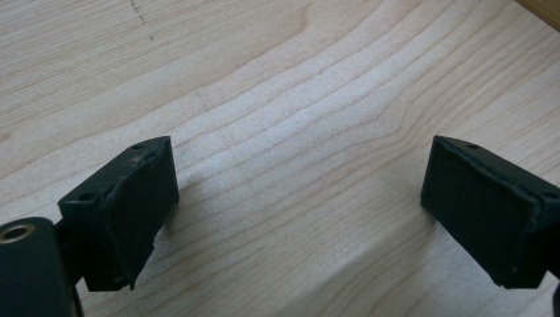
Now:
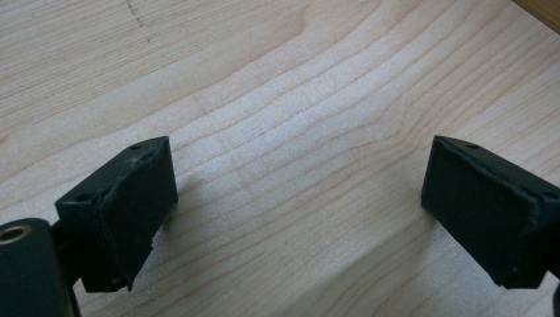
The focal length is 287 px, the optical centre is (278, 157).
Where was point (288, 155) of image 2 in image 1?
[289, 151]
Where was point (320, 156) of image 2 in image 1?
[321, 152]
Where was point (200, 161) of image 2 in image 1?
[201, 157]
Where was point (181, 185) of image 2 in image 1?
[183, 181]
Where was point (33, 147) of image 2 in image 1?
[37, 142]
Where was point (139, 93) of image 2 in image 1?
[142, 89]
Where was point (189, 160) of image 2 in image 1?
[191, 156]
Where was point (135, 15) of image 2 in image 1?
[138, 12]
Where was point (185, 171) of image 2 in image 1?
[187, 166]
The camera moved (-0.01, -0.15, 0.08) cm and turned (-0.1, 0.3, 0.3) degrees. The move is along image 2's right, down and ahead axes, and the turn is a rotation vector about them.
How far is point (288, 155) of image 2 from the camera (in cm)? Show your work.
Match in image 1: (289, 151)
Lens distortion: small
Corrected for the turn = (289, 151) rotated by (0.1, -0.3, -0.3) degrees = (287, 150)
Parallax in y = 150 - 155 = -5 px, too small to triangulate
Depth: about 10.4 cm
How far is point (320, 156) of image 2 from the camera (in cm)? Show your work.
Match in image 1: (321, 152)
Lens distortion: small
Corrected for the turn = (321, 152) rotated by (0.1, -0.3, -0.3) degrees = (319, 151)
Parallax in y = 151 - 156 = -5 px, too small to triangulate
Depth: about 10.4 cm
